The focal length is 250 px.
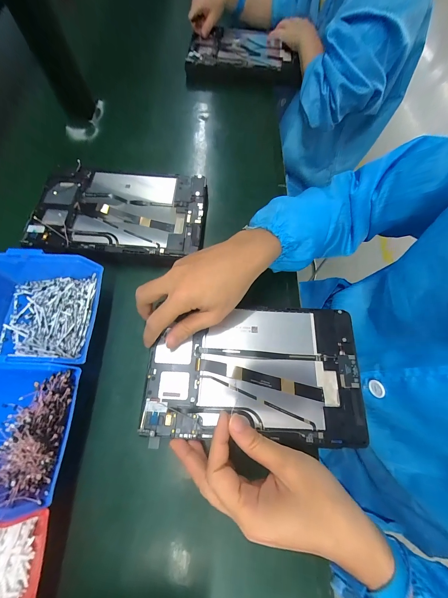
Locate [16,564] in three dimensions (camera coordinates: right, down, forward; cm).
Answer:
(-18.2, 23.1, 21.6)

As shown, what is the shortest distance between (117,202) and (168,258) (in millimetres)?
119

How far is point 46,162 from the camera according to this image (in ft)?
1.585

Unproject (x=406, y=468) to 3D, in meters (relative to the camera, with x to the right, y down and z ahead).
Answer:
(0.193, 0.179, 0.261)

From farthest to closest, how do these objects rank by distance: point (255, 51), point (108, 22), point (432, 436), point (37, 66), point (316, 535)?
point (255, 51) > point (108, 22) > point (37, 66) > point (432, 436) > point (316, 535)

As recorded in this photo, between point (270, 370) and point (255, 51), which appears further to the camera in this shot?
point (255, 51)

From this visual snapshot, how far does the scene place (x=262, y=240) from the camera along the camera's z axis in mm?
276

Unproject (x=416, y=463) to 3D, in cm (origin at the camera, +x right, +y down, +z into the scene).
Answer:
(19.7, 16.8, 25.3)

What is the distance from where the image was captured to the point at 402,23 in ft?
1.240

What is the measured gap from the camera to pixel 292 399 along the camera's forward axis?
0.277 meters

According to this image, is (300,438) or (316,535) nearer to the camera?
(316,535)

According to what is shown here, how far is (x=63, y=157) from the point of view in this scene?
1.559 ft

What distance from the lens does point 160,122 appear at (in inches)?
25.38

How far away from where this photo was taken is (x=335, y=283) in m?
0.484

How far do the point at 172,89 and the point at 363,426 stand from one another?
72.6 cm

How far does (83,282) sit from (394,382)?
38.2 cm

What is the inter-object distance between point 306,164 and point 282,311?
0.463 m

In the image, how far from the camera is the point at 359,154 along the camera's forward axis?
0.612m

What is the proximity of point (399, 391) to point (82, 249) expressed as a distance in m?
0.410

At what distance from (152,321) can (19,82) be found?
45.7 cm

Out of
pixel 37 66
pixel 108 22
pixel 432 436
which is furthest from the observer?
pixel 108 22

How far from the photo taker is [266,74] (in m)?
0.494

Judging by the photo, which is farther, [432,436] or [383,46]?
[383,46]
